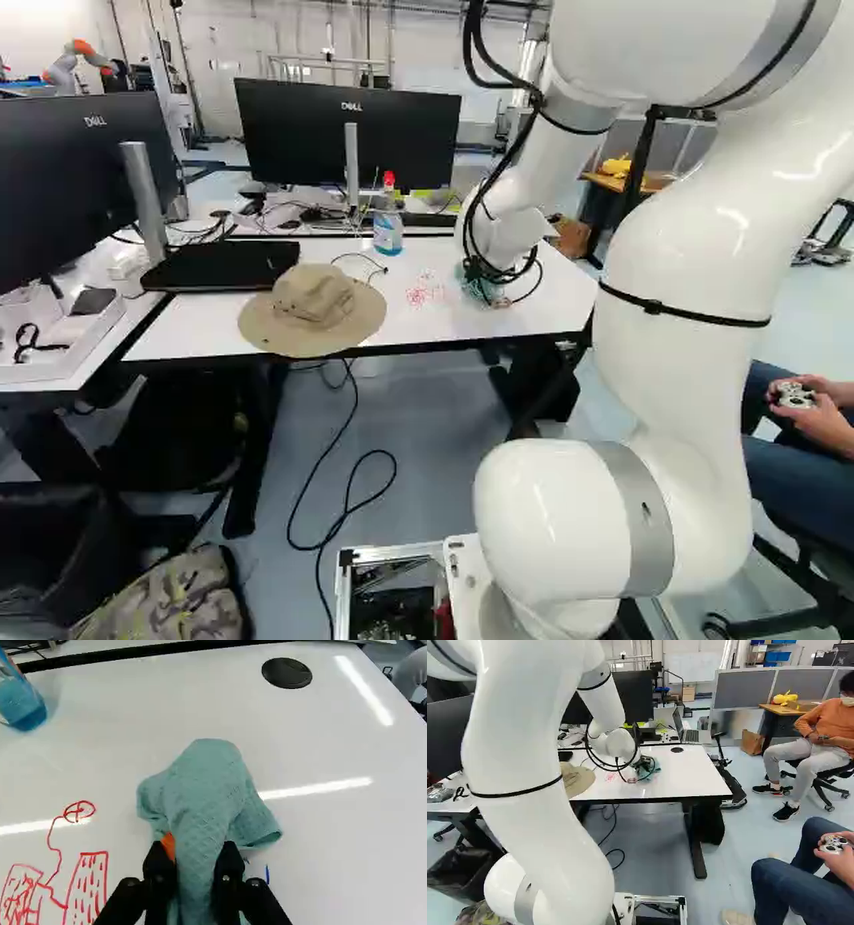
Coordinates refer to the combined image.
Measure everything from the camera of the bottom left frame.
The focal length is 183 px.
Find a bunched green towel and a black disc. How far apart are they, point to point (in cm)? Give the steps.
Bunched green towel: pixel (207, 788), depth ≈ 13.2 cm
Black disc: pixel (286, 672), depth ≈ 32.5 cm
Gap in the image plane ≈ 27.5 cm
Depth gap = 32.5 - 13.2 = 19.3 cm
Distance = sqrt(gap in the image plane^2 + depth gap^2) = sqrt(27.5^2 + 19.3^2) = 33.6 cm
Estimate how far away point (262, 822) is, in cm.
17.3
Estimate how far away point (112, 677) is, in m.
0.325
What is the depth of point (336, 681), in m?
0.319
